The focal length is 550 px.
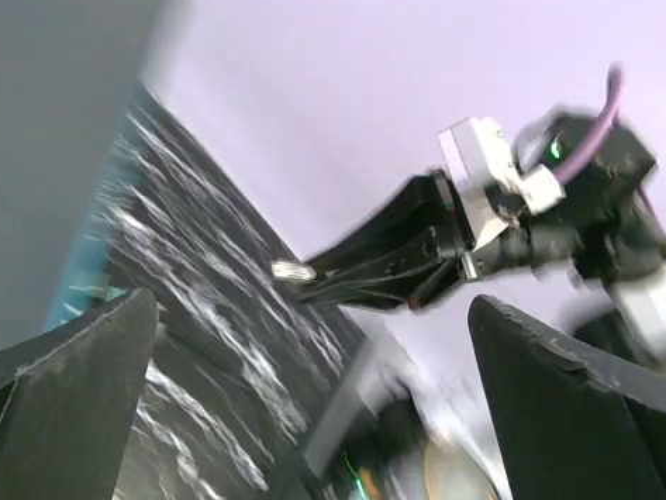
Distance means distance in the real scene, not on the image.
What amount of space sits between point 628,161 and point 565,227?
0.196 feet

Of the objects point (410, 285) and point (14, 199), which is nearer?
point (14, 199)

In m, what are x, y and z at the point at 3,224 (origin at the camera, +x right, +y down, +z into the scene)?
(-0.143, -0.011, 0.232)

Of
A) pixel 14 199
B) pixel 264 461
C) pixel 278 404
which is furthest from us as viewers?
pixel 278 404

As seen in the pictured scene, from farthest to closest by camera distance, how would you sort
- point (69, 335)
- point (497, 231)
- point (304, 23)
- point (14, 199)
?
point (304, 23)
point (497, 231)
point (14, 199)
point (69, 335)

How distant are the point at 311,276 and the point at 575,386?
1.010 ft

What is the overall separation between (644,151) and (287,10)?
687mm

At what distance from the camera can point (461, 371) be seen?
102.6 cm

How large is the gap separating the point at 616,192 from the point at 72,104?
0.34m

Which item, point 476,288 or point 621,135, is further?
point 476,288

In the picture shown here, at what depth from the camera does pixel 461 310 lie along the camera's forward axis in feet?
3.23

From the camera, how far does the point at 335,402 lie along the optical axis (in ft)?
2.71

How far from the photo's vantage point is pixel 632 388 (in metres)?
0.08

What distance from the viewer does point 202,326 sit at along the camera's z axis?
2.359 feet

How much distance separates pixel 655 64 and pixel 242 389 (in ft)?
2.35

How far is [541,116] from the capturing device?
32.62 inches

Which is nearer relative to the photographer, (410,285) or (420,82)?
(410,285)

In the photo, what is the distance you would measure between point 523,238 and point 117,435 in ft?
1.06

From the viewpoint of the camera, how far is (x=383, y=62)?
0.87m

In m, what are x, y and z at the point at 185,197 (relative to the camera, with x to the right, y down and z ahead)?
(-0.229, -0.081, 0.844)

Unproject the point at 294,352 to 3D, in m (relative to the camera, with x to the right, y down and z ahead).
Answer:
(-0.057, 0.153, 0.821)

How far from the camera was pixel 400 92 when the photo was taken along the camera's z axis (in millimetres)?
879

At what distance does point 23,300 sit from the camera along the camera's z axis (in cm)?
22.0
